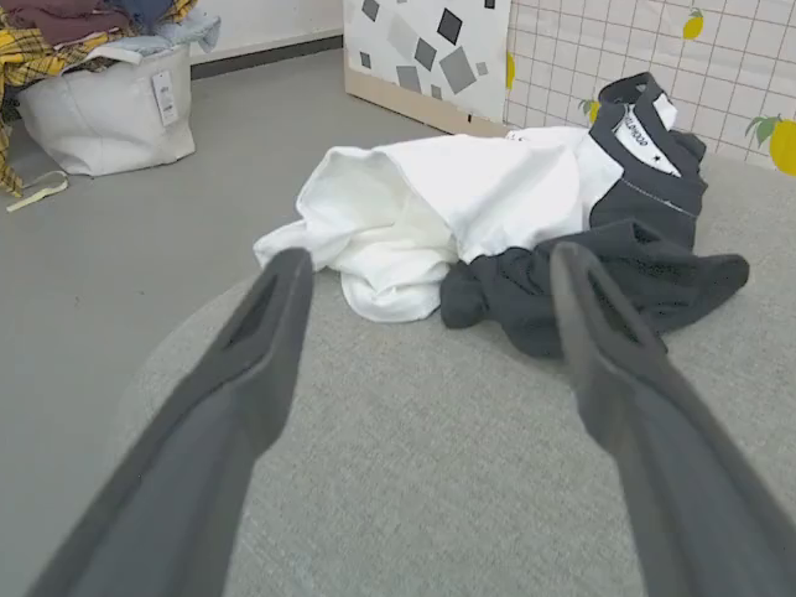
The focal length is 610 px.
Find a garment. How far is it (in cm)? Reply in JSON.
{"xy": [67, 14], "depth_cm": 109.7}
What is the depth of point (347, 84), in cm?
167.3
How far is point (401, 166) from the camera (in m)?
0.319
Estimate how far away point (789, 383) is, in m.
0.285
